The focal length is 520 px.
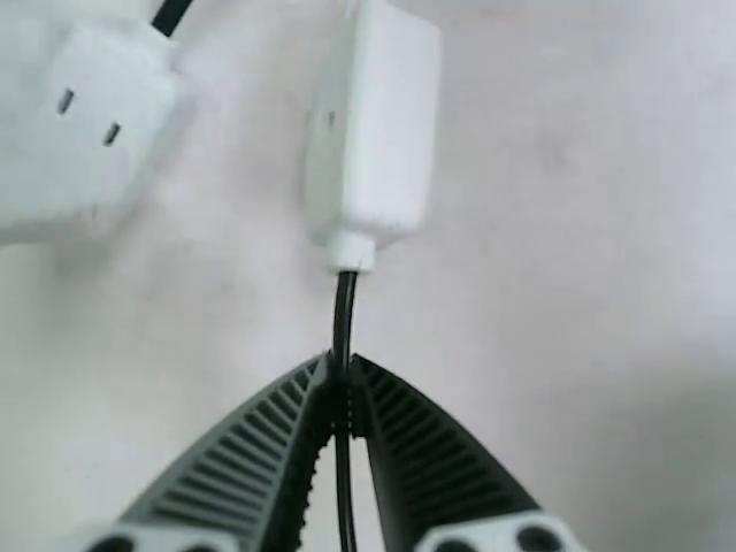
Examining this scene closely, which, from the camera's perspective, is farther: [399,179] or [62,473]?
[62,473]

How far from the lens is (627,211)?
15.4 centimetres

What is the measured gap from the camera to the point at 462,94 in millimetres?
142

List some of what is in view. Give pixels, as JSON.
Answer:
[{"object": "white outlet socket", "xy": [92, 115]}, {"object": "thin black cord", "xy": [343, 316]}, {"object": "white two-prong plug", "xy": [374, 127]}]

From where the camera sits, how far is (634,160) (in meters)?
0.148

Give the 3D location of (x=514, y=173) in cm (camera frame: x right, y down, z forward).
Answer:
(4.2, -3.0, 15.0)

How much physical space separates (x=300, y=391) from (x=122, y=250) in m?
0.084

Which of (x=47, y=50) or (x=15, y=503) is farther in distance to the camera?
(x=15, y=503)

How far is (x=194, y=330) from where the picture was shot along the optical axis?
0.169 meters

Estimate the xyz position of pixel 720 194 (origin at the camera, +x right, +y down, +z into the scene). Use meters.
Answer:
(0.103, -0.024, 0.152)

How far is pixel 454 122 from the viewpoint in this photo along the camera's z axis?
14.5 cm

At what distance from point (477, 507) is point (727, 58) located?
0.135 metres

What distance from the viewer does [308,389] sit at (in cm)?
11.2

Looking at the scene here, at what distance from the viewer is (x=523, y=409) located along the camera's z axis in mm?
178

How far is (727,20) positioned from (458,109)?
0.073 m

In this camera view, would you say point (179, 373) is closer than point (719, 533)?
Yes

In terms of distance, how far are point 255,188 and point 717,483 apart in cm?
19.3

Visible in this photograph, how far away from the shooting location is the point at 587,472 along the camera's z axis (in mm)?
187
